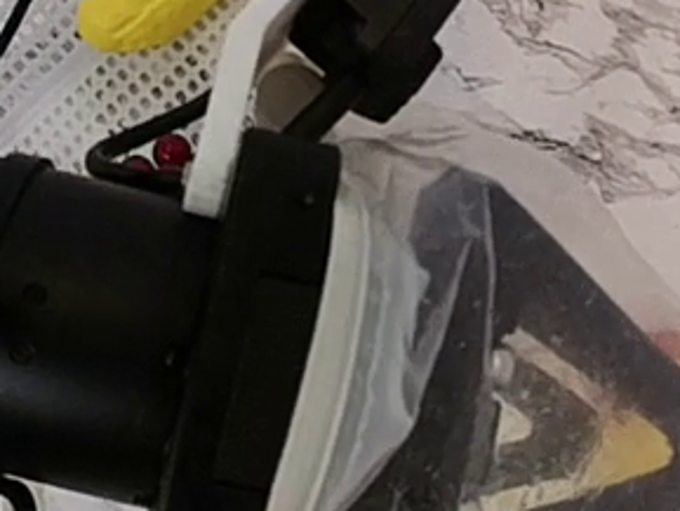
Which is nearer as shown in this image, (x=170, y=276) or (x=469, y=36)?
(x=170, y=276)

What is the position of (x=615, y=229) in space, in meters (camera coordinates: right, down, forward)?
(0.130, -0.011, 0.370)

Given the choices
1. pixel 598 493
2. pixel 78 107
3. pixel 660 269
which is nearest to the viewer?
pixel 598 493

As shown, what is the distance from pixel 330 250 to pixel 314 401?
19mm

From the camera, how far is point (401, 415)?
10.5 centimetres

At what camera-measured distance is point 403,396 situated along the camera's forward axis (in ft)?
0.347

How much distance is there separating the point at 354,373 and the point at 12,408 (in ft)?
0.178

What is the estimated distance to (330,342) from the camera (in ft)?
0.328

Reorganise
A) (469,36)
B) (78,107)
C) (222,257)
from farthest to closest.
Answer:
(78,107), (469,36), (222,257)

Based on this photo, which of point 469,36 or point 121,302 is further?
point 469,36

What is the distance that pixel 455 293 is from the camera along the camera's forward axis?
11.1 cm

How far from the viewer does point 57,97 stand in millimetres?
501

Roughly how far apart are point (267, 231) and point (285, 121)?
6.1 cm

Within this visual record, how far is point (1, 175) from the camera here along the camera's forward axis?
0.123m

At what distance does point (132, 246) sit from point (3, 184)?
0.079ft

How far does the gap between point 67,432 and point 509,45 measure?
0.358 metres

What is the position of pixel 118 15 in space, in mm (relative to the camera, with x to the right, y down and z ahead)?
(-126, -139, 443)

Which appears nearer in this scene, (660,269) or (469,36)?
(660,269)

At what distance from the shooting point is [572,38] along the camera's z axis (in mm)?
410

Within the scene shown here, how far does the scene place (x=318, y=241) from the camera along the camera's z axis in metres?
0.105

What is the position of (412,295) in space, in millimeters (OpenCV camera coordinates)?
(10, 5, 109)

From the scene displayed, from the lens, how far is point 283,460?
0.318ft
